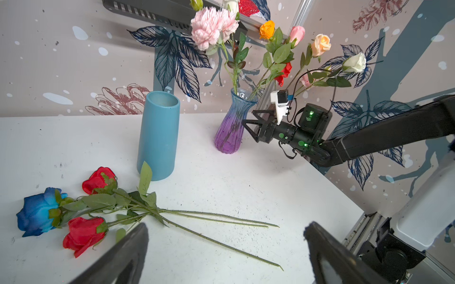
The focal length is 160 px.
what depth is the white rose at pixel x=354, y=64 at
0.483m
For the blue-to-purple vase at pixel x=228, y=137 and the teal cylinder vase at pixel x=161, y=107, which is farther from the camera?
the blue-to-purple vase
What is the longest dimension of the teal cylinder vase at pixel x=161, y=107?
0.221m
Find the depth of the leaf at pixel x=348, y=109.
0.675m
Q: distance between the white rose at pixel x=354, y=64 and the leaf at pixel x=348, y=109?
0.250m
